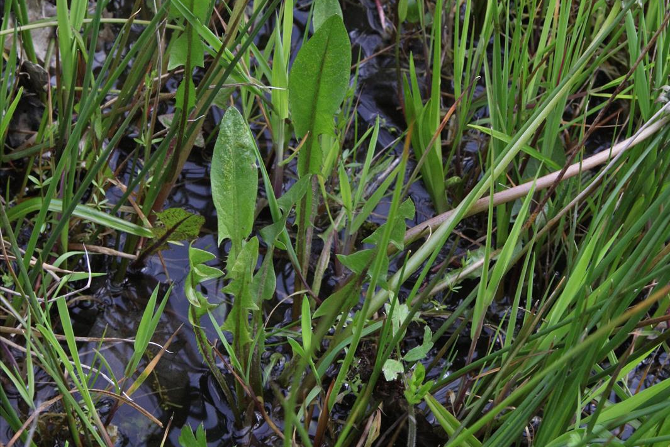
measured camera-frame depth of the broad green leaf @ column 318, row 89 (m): 0.403
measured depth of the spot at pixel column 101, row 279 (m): 0.434
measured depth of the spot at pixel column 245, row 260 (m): 0.374
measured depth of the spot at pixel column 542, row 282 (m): 0.461
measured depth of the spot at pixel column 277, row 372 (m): 0.418
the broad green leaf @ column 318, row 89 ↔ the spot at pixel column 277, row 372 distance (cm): 10.2
